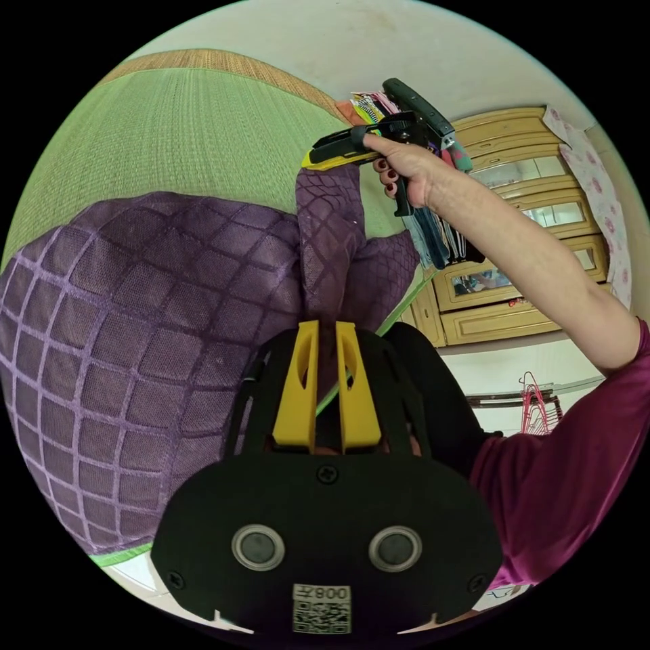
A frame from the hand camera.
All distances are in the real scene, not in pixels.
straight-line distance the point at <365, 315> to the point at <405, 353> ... 196 mm.
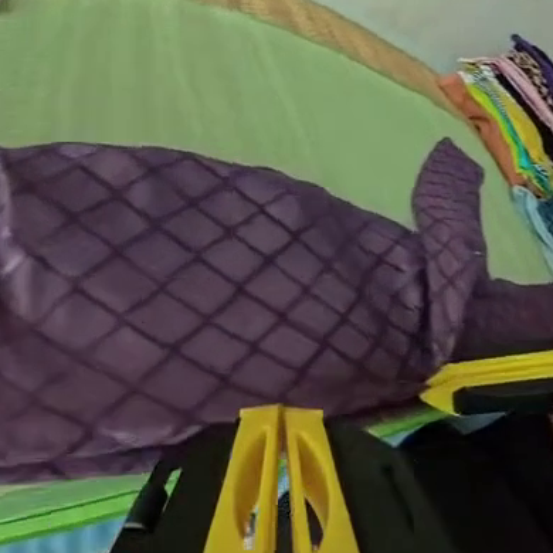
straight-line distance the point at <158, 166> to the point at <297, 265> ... 184 mm.
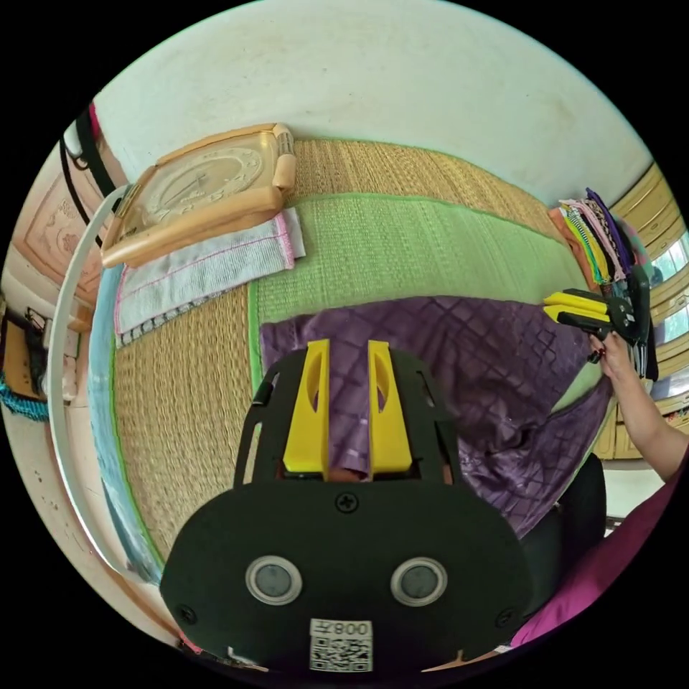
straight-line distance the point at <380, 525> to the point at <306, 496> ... 22 mm.
